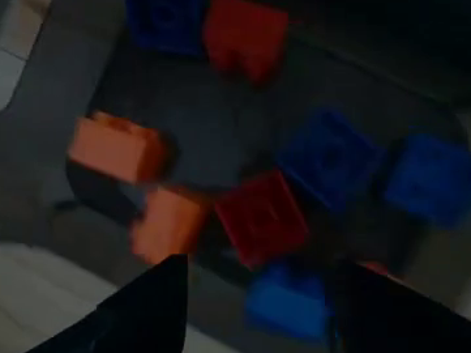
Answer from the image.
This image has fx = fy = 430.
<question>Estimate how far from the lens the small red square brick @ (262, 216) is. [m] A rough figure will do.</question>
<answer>0.18 metres</answer>
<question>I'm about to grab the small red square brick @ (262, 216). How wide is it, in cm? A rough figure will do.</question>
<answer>3 centimetres</answer>
